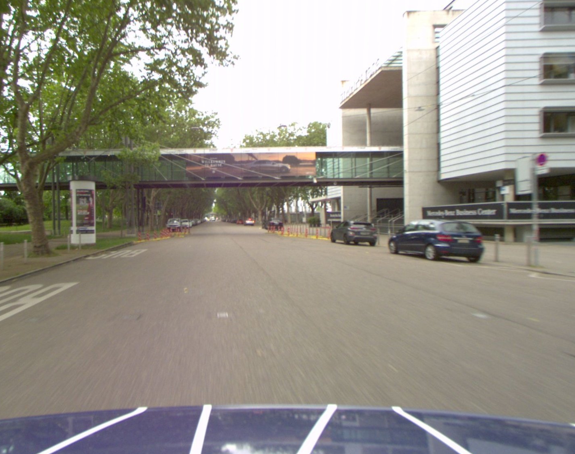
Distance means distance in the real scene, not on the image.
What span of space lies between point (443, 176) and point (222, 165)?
705 inches

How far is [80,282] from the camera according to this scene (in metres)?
9.22

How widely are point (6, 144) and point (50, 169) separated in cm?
377

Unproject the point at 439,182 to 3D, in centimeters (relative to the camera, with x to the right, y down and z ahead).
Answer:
(1109, -341, 3165)

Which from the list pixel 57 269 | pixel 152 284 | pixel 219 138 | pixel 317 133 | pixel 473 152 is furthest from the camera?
pixel 317 133

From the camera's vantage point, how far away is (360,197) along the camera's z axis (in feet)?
150

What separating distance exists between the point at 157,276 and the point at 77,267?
14.6ft

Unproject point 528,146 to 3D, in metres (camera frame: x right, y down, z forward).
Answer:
(12.64, -4.42, 23.63)

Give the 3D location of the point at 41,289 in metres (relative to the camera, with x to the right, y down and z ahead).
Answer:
(-6.35, 1.62, 8.37)

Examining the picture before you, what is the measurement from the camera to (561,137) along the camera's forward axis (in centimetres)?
2385

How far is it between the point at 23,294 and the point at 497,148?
2483 cm

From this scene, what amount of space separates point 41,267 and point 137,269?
3930 millimetres

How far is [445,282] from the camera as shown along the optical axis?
34.6 feet

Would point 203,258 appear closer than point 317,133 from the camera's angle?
Yes

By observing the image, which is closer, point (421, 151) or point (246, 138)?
point (421, 151)

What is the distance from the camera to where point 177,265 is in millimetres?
12486

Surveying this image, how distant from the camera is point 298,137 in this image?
80180 millimetres

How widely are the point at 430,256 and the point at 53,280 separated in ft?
43.3

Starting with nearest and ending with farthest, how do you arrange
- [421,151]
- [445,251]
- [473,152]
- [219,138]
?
[445,251] → [473,152] → [421,151] → [219,138]

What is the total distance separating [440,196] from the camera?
31701mm

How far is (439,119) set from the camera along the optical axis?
3151 cm

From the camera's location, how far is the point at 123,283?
29.8 feet
